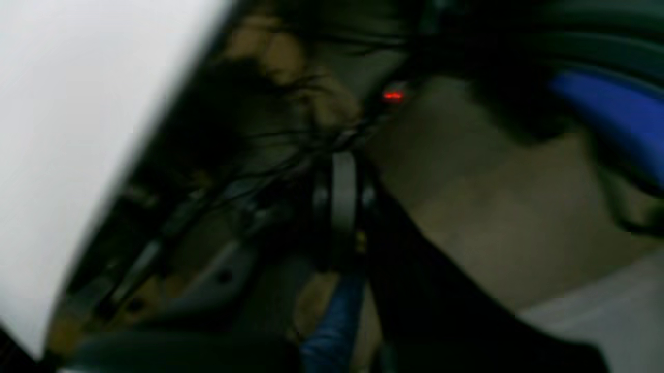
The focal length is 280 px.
Prompt: Need depth of the spot at (134, 89) from the camera.
Response: Depth: 4.6 in.

Prompt: How far off is the table located at (67, 130) from whoever took this picture?
Response: Around 5.2 in.

Prompt: What distance separates the spot at (29, 164) from the camera?
Response: Looks like 6.0 in.

